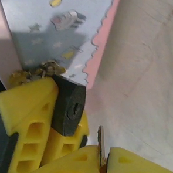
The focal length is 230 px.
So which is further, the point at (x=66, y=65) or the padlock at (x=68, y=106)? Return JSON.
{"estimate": "point at (x=66, y=65)"}

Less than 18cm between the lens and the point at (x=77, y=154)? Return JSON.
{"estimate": true}

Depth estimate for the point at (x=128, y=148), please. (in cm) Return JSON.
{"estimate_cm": 23.5}

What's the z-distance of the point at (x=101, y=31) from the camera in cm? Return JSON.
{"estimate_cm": 14.2}

